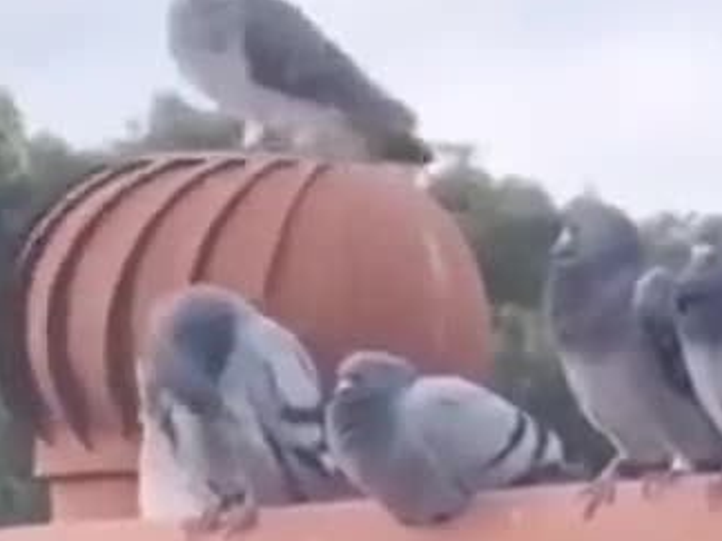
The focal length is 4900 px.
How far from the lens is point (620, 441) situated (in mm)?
8736

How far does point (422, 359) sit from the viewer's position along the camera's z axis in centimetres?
1076

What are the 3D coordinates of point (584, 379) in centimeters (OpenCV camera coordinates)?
(40, 19, 873)

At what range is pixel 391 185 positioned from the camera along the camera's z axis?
10.9 metres

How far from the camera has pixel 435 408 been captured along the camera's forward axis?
8.31 metres

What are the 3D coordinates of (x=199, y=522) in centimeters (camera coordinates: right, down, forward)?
(-29, 45, 872)

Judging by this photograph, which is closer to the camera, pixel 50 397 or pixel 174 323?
pixel 174 323

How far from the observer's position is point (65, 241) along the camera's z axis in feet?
36.4

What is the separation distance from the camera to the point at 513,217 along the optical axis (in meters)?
28.6

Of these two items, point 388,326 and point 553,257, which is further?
point 388,326

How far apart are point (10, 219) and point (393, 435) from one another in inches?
790

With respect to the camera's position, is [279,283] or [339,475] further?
[279,283]

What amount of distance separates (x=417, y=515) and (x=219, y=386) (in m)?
1.05

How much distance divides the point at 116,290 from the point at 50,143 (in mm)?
20603

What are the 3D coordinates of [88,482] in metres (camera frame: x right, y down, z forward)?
(-0.61, 0.47, 10.99)

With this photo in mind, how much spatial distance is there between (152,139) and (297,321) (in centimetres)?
2035

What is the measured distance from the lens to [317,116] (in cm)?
1120

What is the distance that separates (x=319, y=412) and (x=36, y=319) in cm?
205

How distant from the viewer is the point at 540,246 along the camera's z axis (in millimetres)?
28017

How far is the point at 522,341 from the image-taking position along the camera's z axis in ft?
85.2

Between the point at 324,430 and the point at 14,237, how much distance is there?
3.36 m
